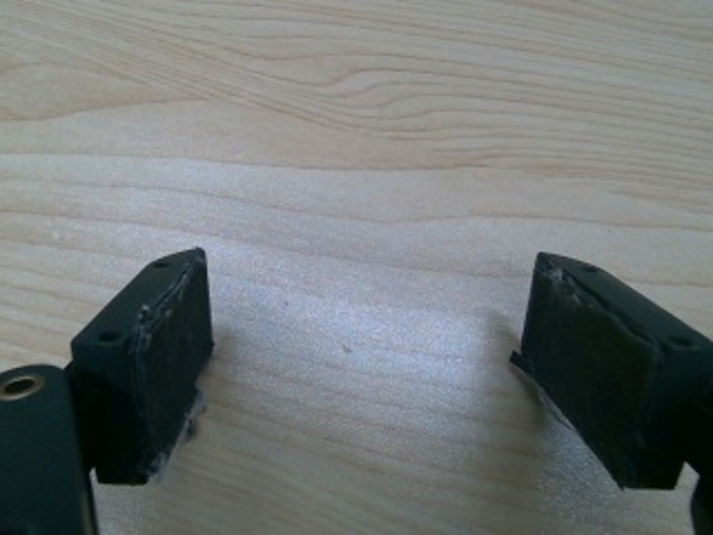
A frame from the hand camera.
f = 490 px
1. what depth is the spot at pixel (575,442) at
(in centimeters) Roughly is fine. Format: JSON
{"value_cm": 10}
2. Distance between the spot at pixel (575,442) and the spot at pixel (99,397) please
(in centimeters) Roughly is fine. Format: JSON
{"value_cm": 9}
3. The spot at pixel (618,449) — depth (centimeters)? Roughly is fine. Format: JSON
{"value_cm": 7}
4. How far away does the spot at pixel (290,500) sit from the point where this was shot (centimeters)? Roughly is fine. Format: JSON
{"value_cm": 9}
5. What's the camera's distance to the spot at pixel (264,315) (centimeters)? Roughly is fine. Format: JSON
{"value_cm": 11}
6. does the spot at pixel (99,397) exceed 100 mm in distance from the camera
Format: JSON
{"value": false}
